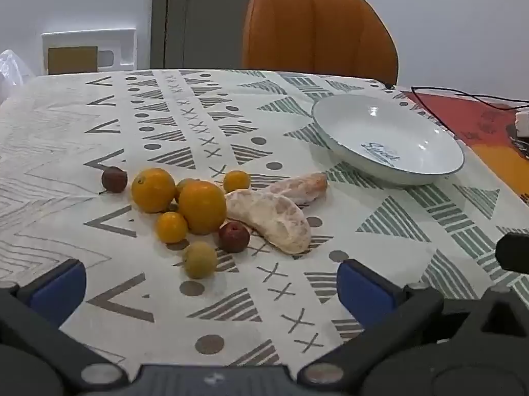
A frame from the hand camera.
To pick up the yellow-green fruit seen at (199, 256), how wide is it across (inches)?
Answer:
0.9 inches
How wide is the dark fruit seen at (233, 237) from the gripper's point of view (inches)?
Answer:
1.0 inches
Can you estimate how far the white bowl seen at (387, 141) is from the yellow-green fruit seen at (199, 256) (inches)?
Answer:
13.3 inches
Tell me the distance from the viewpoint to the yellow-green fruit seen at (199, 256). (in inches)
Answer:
10.4 inches
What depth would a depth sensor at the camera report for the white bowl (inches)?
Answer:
18.7 inches
